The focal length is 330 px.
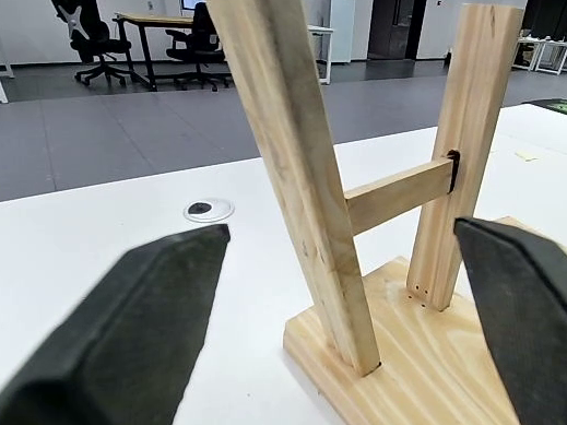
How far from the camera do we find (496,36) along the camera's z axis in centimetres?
16.4

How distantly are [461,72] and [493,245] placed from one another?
0.504 feet

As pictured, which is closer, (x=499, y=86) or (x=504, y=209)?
(x=499, y=86)

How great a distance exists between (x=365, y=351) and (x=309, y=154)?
135 millimetres

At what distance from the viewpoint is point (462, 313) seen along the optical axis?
25.6cm

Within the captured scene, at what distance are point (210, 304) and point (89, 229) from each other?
0.361 meters

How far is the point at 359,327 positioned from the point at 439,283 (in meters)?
0.097

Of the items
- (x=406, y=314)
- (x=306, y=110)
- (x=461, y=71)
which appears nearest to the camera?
(x=306, y=110)

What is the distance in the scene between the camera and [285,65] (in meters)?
0.121

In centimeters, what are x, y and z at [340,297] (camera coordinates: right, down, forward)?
(3.1, 4.7, 17.7)

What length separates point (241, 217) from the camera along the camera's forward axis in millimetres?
433

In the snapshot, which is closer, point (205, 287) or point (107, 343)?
point (107, 343)

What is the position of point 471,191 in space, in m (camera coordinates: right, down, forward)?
(0.126, -0.014, 0.210)

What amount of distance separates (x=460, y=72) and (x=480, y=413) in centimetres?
20.5

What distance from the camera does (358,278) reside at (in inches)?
6.97

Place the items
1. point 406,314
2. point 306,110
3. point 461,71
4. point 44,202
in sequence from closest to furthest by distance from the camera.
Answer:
point 306,110
point 461,71
point 406,314
point 44,202

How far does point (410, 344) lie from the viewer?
0.766ft

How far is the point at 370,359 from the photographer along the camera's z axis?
0.210 m

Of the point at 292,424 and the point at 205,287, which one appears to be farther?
the point at 292,424

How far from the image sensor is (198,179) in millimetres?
512

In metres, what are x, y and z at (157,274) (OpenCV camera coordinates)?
(-0.024, 0.012, 0.067)

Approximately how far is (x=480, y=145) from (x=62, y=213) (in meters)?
0.442

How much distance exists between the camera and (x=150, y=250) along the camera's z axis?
0.072 metres
